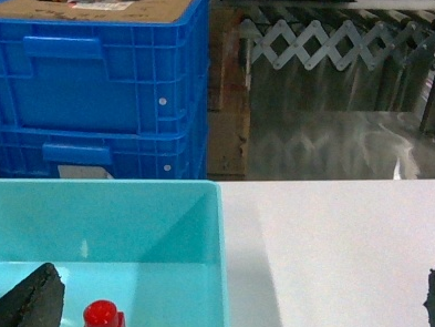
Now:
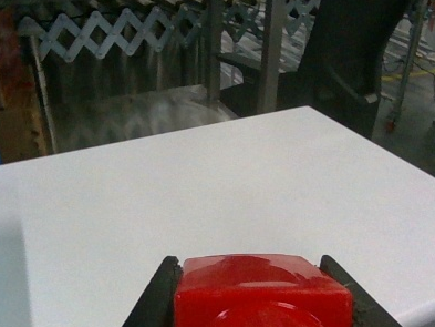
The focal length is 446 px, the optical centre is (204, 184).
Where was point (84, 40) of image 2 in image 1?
[297, 48]
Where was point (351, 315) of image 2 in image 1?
on the gripper
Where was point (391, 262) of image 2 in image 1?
out of view
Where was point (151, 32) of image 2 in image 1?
[367, 48]
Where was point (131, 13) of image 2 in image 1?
[352, 26]
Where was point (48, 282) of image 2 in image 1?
out of view
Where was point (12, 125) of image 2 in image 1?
[223, 128]
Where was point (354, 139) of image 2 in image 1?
out of view
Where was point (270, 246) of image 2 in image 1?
out of view
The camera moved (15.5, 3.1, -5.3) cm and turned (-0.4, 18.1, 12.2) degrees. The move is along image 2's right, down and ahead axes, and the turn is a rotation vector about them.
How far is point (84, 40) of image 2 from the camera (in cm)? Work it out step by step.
In image 1: (297, 48)
Lens distortion: small
Corrected for the turn = (297, 48) rotated by (0.4, -18.1, -12.2) degrees = (125, 44)
Shift in x = 125 − 84 = 41 px
Pixels from centre = 125 − 204 = -79 px
Depth = (focal length × move right − pixels from centre × move ahead) ÷ shift = (446 × 15.5 − (-79) × (-5.3)) ÷ 41 = (6913 − 418.7) ÷ 41 = 6494.3 ÷ 41 = 158.4 cm
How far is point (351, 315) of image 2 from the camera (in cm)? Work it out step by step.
In image 1: it moves with the camera, so can't triangulate
Depth ≈ 7.9 cm
